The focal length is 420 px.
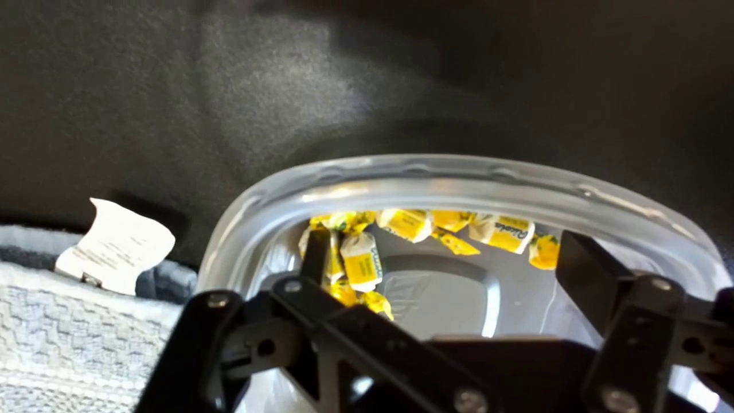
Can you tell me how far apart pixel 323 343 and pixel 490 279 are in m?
0.111

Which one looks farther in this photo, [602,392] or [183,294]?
[183,294]

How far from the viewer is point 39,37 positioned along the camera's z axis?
0.152 meters

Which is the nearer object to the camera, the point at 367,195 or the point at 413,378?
the point at 413,378

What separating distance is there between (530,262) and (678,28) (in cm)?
10.0

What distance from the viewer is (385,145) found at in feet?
0.544

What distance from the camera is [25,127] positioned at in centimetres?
16.4

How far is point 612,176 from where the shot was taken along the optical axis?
6.74 inches

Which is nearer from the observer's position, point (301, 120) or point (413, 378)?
point (413, 378)

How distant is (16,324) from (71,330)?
20 mm

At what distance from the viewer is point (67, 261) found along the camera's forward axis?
0.547 ft

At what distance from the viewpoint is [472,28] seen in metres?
0.150

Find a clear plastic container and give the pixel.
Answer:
[436,166]

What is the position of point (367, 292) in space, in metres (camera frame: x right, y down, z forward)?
(-0.001, 0.036, 0.179)

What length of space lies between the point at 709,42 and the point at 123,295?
238mm

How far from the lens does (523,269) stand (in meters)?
0.182

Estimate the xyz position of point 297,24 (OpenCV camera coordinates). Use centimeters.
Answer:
(-2.5, -6.5, 15.0)

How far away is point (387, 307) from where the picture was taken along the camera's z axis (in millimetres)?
186
